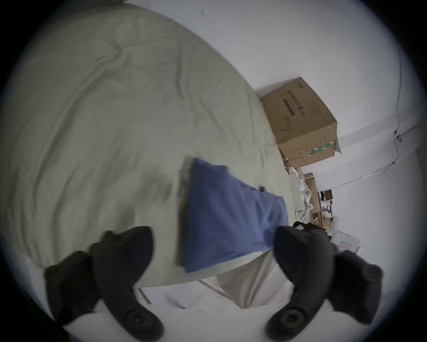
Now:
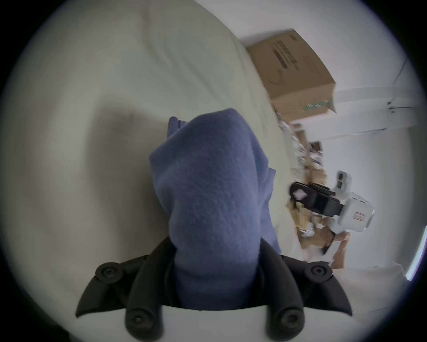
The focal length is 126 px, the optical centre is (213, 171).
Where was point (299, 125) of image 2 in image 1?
[310, 174]
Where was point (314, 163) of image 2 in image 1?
[325, 212]
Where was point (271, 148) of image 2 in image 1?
[269, 180]
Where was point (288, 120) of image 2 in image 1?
[297, 166]
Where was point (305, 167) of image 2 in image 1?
[313, 213]
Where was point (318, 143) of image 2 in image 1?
[330, 191]
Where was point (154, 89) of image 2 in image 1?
[177, 107]
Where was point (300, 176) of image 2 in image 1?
[303, 219]
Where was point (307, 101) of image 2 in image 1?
[312, 145]
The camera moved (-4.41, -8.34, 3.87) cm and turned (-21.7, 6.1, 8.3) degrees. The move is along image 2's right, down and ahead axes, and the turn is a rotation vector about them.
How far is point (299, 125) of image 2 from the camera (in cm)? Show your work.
Match in image 1: (310, 174)
Lens distortion: too large to triangulate
Depth by eye ≈ 218.8 cm
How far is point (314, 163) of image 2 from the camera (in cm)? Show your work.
Match in image 1: (325, 212)
Lens distortion: too large to triangulate
Depth by eye ≈ 200.1 cm
